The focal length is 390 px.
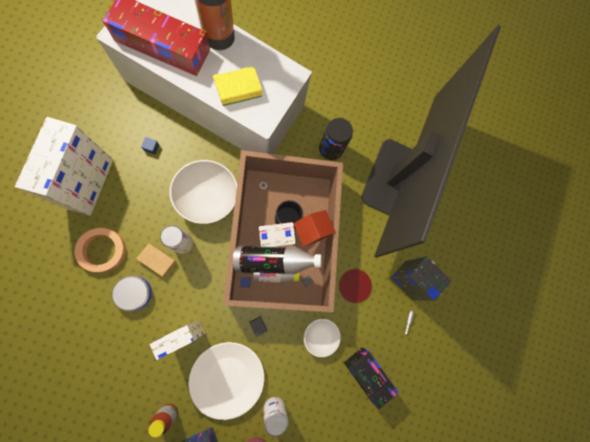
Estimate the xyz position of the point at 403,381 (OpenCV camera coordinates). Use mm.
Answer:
(295, 435, 1041)

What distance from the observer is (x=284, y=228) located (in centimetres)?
100.7

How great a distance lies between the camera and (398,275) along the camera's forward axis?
1.034 metres

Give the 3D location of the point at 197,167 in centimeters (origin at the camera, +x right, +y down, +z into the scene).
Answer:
(-25.2, -14.0, 105.9)

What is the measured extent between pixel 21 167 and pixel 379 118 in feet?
3.181

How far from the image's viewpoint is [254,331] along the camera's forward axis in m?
1.002

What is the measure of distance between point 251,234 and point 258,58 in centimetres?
44.9

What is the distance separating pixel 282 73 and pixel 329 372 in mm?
776

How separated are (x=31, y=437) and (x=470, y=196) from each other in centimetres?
128.5

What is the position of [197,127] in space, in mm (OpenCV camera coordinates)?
(-269, -260, 1121)

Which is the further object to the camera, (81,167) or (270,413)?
(81,167)

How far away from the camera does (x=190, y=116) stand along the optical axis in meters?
1.099

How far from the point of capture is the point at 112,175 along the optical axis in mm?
1078

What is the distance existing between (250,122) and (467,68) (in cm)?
53.0

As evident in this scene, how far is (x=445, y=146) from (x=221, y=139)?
0.615 m

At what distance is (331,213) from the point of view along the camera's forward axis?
1039mm

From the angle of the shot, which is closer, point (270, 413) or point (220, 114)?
point (270, 413)

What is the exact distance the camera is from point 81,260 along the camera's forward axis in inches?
39.81

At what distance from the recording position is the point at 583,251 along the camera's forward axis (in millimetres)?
1154

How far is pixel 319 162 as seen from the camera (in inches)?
39.62
